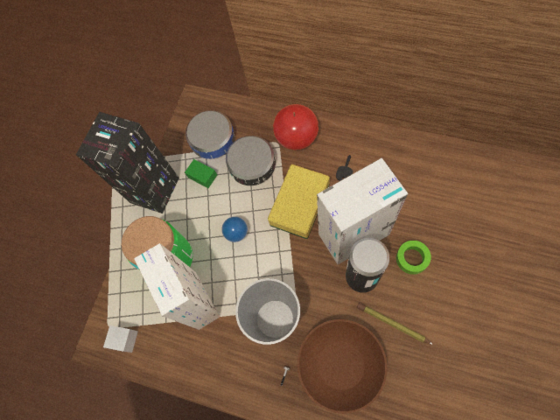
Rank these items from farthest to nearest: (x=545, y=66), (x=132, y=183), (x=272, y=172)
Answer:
1. (x=545, y=66)
2. (x=272, y=172)
3. (x=132, y=183)

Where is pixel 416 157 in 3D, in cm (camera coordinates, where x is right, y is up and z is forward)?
(23.9, 9.2, 79.3)

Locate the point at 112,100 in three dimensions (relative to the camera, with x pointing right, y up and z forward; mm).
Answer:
(-610, 400, 1656)

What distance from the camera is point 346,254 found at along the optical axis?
2.306ft

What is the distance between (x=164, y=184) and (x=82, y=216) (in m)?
0.864

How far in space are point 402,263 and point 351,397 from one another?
215 mm

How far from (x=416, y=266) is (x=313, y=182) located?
0.693 ft

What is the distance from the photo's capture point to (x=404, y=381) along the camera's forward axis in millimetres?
672

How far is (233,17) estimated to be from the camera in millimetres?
1055

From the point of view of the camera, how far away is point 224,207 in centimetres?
79.4

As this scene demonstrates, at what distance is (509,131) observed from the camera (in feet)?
3.805

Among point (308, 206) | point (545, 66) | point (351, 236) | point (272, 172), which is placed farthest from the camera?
point (545, 66)

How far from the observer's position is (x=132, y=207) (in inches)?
31.91

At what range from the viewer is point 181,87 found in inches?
64.79

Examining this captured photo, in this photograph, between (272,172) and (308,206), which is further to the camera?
(272,172)

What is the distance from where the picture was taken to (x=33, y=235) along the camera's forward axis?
58.98 inches

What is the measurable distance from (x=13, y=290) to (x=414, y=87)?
1.336m

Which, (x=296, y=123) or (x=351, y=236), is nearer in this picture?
(x=351, y=236)

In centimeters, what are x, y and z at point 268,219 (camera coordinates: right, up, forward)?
(-1.9, -1.5, 74.4)

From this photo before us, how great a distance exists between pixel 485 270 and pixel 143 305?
0.552 meters

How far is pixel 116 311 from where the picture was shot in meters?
0.749

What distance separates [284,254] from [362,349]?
19.3 cm
